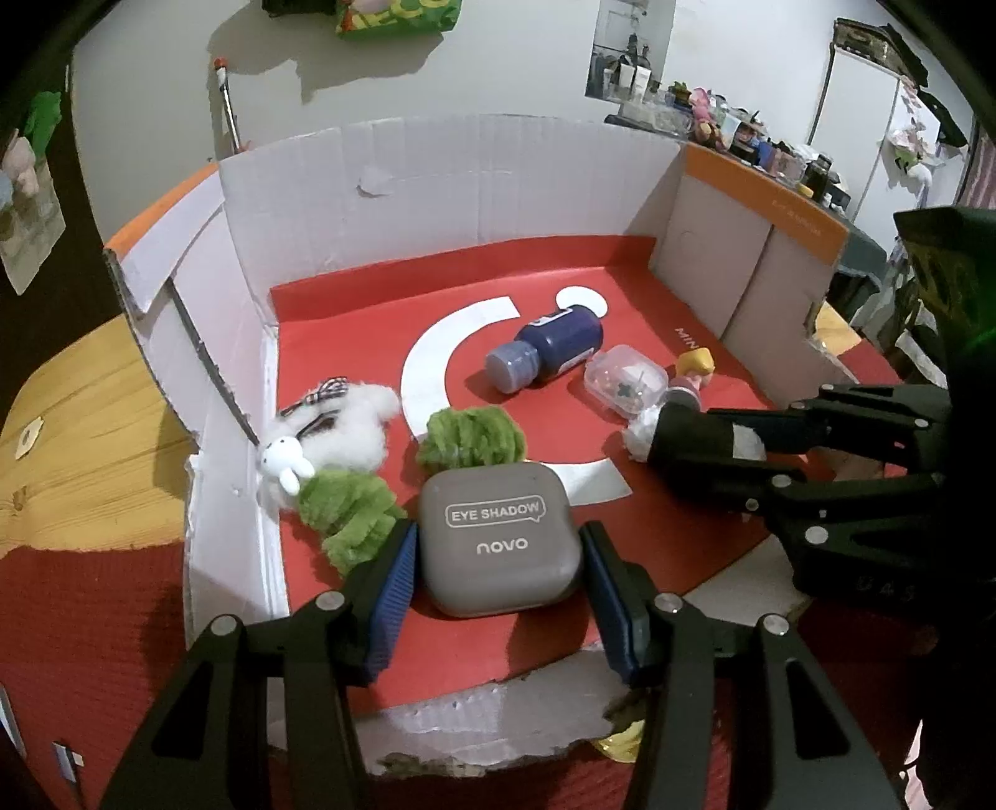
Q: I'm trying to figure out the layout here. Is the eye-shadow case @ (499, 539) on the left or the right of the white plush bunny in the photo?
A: right
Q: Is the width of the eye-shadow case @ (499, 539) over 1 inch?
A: Yes
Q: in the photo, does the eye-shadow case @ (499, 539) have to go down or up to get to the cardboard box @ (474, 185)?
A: up
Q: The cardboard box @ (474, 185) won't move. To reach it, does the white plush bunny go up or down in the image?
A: up
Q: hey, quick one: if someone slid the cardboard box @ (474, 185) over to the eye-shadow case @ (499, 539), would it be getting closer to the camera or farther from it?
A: closer
